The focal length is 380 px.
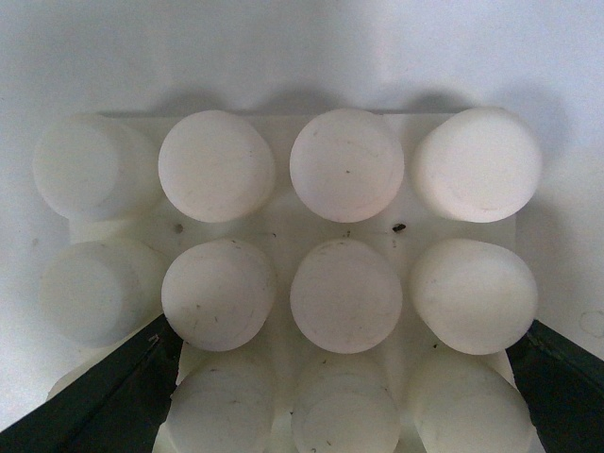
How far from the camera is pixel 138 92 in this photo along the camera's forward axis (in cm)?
11.4

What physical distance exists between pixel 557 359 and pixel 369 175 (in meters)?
0.054

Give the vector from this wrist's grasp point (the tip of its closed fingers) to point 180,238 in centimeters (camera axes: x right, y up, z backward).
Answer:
(-4.1, 2.1, -0.1)

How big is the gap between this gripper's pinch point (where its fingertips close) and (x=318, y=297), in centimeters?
1.8

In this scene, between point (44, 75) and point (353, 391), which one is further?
point (44, 75)

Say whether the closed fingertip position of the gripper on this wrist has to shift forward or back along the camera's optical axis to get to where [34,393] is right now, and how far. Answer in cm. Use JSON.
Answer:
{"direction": "forward", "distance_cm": 2.6}

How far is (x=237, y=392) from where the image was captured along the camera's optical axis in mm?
86

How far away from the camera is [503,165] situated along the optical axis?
8.2 centimetres

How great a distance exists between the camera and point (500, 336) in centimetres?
8.2

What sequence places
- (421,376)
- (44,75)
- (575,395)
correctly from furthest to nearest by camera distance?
(44,75) > (421,376) > (575,395)

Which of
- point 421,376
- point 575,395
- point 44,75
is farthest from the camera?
point 44,75

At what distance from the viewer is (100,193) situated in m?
0.086

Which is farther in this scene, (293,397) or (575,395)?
(293,397)

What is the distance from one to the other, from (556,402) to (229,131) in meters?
0.090

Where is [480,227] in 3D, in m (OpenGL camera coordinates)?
(0.047, 0.001, -0.099)

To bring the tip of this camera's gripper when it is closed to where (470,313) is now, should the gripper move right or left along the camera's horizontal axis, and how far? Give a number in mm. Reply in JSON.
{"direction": "right", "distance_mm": 29}

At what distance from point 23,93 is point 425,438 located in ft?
0.496

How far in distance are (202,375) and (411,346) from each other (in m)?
0.054

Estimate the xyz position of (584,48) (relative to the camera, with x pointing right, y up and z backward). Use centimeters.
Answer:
(7.9, 5.1, -10.4)

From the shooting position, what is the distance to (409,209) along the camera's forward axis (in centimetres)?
9.8

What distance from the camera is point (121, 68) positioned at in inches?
4.47

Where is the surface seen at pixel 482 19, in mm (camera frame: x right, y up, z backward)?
(51, 60, -105)

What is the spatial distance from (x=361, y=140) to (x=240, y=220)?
0.128 feet

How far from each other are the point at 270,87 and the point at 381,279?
0.215 feet

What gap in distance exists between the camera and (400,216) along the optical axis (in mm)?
98

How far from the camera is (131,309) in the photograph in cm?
8.9
